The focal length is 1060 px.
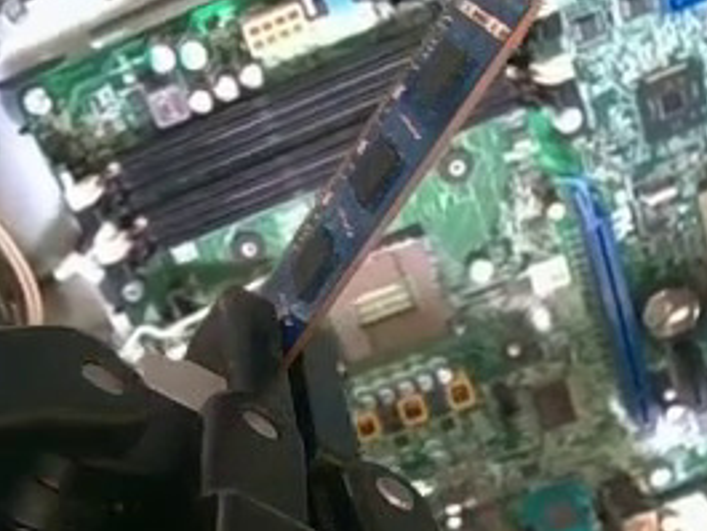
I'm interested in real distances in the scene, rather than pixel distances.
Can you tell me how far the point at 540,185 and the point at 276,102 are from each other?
9.5 centimetres

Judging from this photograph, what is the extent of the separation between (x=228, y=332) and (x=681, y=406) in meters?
0.30

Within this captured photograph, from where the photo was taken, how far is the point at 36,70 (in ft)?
1.10

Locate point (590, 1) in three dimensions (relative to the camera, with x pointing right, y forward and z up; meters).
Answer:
(0.072, 0.348, 0.081)

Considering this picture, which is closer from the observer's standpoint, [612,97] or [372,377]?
[612,97]

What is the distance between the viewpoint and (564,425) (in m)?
0.41

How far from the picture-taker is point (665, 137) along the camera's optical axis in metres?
0.37

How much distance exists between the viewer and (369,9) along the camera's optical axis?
336mm

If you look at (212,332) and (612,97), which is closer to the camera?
(212,332)

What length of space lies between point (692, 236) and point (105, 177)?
0.667ft

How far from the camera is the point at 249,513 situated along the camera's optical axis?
0.09 metres

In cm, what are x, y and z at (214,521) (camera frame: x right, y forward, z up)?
(-1.2, 9.0, -2.2)

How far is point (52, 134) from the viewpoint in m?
0.34

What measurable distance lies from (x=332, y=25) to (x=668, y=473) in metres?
0.22

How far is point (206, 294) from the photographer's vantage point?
0.37 meters

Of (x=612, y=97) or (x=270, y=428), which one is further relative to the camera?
(x=612, y=97)

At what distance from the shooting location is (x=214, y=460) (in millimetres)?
105

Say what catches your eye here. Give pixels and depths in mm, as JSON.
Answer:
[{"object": "ram", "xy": [396, 148], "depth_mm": 143}]
